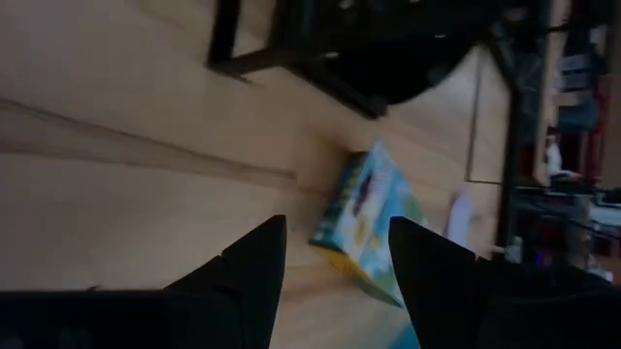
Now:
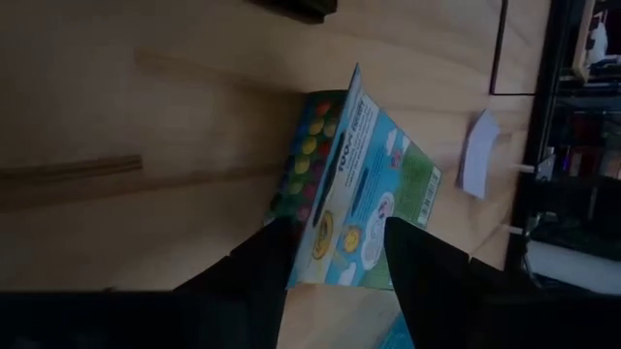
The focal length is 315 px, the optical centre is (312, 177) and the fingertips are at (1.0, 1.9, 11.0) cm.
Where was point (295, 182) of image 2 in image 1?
[343, 199]
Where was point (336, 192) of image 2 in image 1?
[368, 207]
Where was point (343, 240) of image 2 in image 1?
[371, 241]
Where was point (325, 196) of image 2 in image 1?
[360, 207]
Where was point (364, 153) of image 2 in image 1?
[386, 188]
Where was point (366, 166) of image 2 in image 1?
[387, 196]
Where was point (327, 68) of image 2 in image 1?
[368, 141]
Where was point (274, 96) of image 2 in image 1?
[336, 151]
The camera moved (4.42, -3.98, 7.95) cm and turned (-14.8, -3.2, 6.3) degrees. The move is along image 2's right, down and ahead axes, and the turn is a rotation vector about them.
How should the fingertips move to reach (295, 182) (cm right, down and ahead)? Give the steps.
Match in image 1: (343, 199)
Lens distortion: small
Without the rotation = (343, 199) rotated by (14.8, 3.2, -6.3) degrees = (359, 112)
Parallax in y = 112 - 182 = -70 px
Pixels from centre = 112 - 177 = -65 px
Depth = (focal length * move down - pixels from centre * move ahead) / parallax = (315 * (-3.98) - (-65) * 7.95) / (-70) = (-1253.7 - (-516.75)) / (-70) = -736.95 / (-70) = 10.5 cm
Right of the camera = (x - centre x) * depth / focal length = (295 - 312) * 10.5 / 315 = -0.6 cm
Down from the camera = (y - centre y) * depth / focal length = (182 - 177) * 10.5 / 315 = 0.2 cm
From the fingertips = (right, down, depth) - fingertips = (-0.6, 0.2, 10.5) - (1.0, 1.9, 11.0) = (-1.6, -1.7, -0.5) cm
If I closed now, would that point be between the fingertips? maybe
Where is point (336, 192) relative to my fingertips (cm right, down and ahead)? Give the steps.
Match in image 1: (368, 207)
Lens distortion: small
Without the rotation = (368, 207) rotated by (14.8, 3.2, -6.3) degrees = (386, 118)
Parallax in y = 118 - 192 = -74 px
Pixels from centre = 118 - 177 = -59 px
Depth = (focal length * move down - pixels from centre * move ahead) / parallax = (315 * (-3.98) - (-59) * 7.95) / (-74) = (-1253.7 - (-469.05)) / (-74) = -784.65 / (-74) = 10.6 cm
Right of the camera = (x - centre x) * depth / focal length = (336 - 312) * 10.6 / 315 = 0.8 cm
Down from the camera = (y - centre y) * depth / focal length = (192 - 177) * 10.6 / 315 = 0.5 cm
From the fingertips = (right, down, depth) - fingertips = (0.8, 0.5, 10.6) - (1.0, 1.9, 11.0) = (-0.2, -1.4, -0.4) cm
If I closed now, would that point be between the fingertips? maybe
